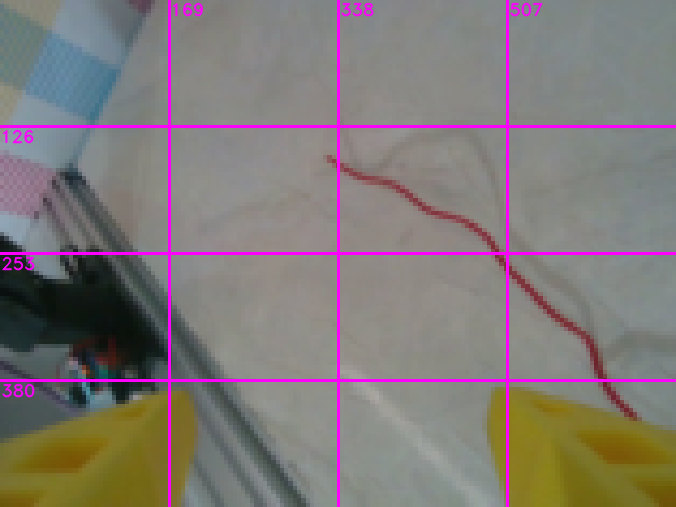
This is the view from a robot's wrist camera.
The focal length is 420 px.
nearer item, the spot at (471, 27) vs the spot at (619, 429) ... The spot at (619, 429)
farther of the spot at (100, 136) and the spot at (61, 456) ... The spot at (100, 136)
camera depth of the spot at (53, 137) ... 0.59 metres
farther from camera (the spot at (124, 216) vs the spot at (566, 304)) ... The spot at (124, 216)
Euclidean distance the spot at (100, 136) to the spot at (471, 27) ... 0.50 metres
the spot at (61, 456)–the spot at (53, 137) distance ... 0.66 metres
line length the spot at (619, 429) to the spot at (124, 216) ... 0.49 metres
